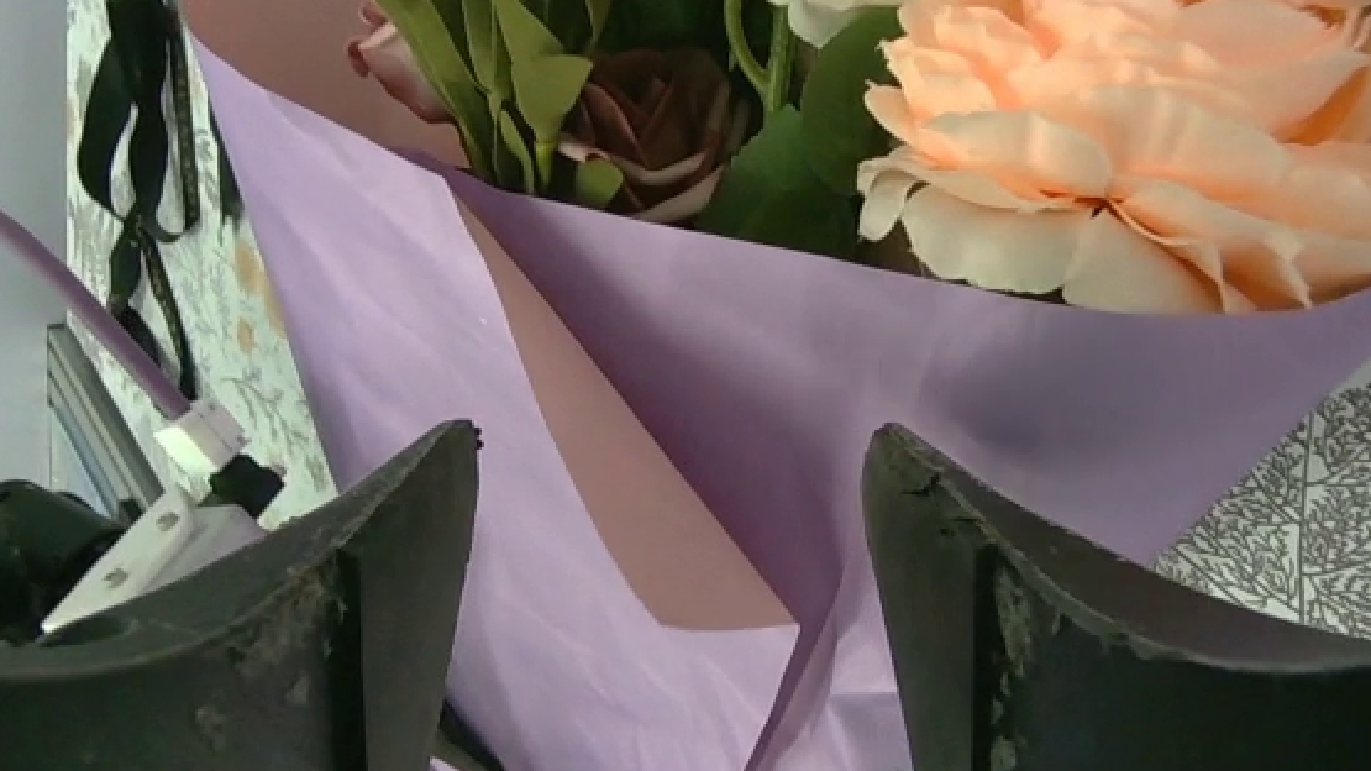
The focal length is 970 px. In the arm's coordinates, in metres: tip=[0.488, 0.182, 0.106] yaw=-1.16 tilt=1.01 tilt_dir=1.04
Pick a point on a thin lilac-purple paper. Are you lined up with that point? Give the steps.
Thin lilac-purple paper: pixel (621, 717)
Spot straight below the gripper: (816, 406)
Gap right in the picture: about -0.084 m
Gap up in the picture: about -0.104 m
Picture right, in the arm's axes = (cos(yaw), sin(yaw)) = (cos(-1.16), sin(-1.16)) = (0.399, -0.917)
Picture up, in the arm's axes = (-sin(yaw), cos(yaw)) = (0.917, 0.399)
Move = gap right * picture right + gap up * picture up = -0.084 * (0.399, -0.917) + (-0.104) * (0.917, 0.399) = (-0.129, 0.036) m
New position = tip + move = (0.488, 0.182) + (-0.129, 0.036) = (0.359, 0.218) m
Length of the move = sqrt((-0.129)^2 + 0.036^2) = 0.134 m
Lined up (within 0.02 m)? 0.134 >= 0.02, so no
